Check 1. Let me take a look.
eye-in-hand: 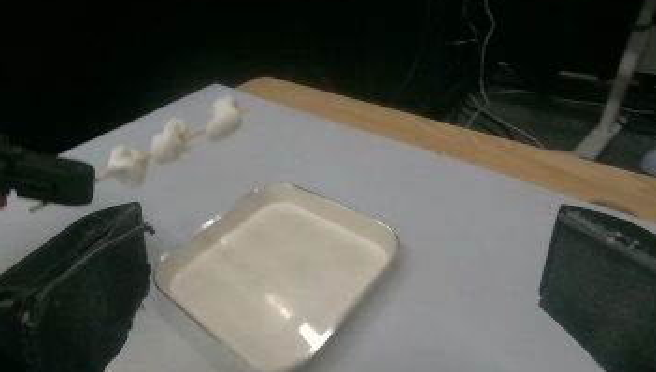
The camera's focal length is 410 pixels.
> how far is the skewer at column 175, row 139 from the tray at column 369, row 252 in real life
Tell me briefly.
Around 17.2 cm, point to point.
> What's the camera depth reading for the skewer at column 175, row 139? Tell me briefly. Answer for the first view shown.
I'd estimate 22.4 cm.
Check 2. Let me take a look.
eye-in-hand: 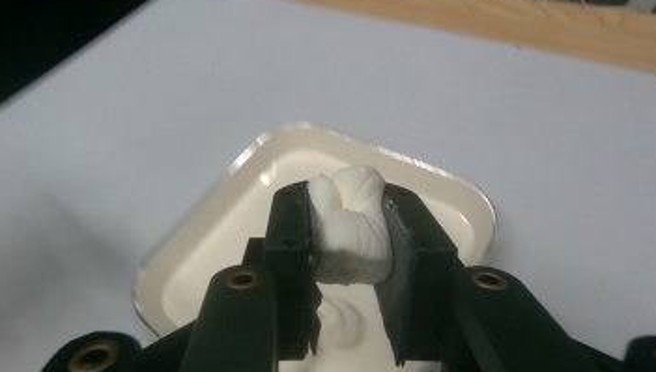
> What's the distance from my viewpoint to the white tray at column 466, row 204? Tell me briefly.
Its depth is about 21.4 cm.
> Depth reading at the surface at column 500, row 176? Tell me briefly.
Approximately 23.3 cm.
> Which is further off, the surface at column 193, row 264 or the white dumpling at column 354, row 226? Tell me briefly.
The surface at column 193, row 264 lies farther out.
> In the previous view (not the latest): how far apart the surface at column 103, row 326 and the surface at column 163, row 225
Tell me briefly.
Roughly 32.8 cm in a straight line.
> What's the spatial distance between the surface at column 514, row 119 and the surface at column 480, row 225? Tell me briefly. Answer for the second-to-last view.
Roughly 150.4 cm.
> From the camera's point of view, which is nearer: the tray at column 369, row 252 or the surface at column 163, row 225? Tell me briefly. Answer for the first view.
The tray at column 369, row 252 is nearer.
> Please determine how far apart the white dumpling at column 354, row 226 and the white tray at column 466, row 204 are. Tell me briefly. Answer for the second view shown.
Around 13.7 cm, point to point.
